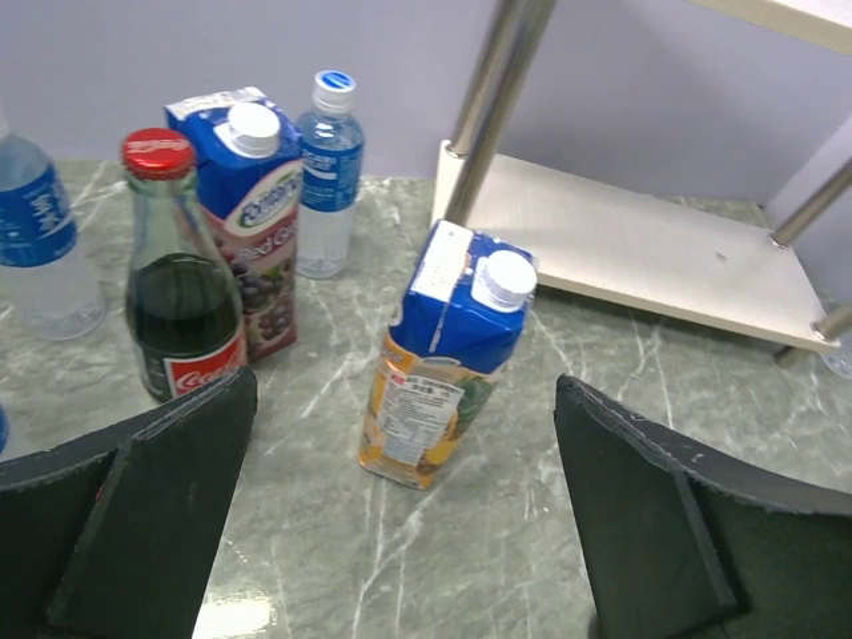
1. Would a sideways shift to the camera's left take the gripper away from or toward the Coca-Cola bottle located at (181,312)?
toward
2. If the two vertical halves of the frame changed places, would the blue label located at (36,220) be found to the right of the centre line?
yes
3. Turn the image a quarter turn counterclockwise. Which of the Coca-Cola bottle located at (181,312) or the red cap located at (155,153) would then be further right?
the Coca-Cola bottle
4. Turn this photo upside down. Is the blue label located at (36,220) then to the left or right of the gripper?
right
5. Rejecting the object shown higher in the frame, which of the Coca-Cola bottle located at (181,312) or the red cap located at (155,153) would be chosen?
the Coca-Cola bottle
